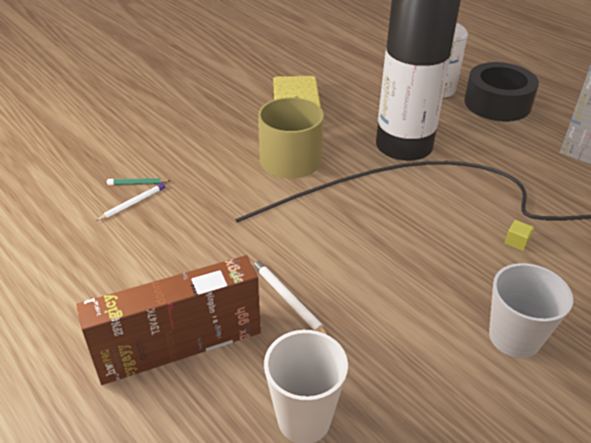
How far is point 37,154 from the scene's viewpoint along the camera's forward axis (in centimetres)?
93.9

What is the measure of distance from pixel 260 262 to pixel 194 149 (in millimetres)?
273

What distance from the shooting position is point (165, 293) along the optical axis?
615mm

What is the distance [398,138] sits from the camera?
2.994ft

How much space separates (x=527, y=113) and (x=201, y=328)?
0.669m

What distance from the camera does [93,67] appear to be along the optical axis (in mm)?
1137

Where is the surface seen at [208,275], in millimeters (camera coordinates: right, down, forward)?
(-88, 54, 633)

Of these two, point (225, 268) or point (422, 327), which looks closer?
point (225, 268)

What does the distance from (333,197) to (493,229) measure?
0.216m

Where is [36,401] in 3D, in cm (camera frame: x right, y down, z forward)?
(-25.9, 18.0, 62.9)

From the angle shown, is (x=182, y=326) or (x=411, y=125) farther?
(x=411, y=125)

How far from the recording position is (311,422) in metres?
0.561

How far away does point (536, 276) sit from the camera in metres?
0.672

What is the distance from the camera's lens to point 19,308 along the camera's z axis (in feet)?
2.354

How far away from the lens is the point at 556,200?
2.847 ft

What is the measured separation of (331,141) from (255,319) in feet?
1.268

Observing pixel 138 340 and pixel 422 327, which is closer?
pixel 138 340

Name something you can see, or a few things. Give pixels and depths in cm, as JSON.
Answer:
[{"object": "pen", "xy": [289, 297], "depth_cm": 72.0}]
